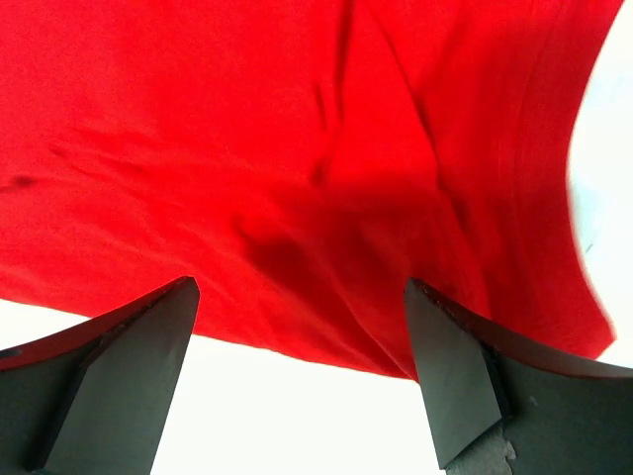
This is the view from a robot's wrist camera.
- camera proximity pixel column 526, row 176 vs pixel column 453, row 460: pixel column 453, row 460
- sensor-to-pixel column 66, row 46 distance (centimeters): 16.6
- distance from pixel column 66, row 46 to pixel column 315, row 338 (centimeters): 17.4
- camera range to pixel column 91, row 452 (centimeters): 8.1
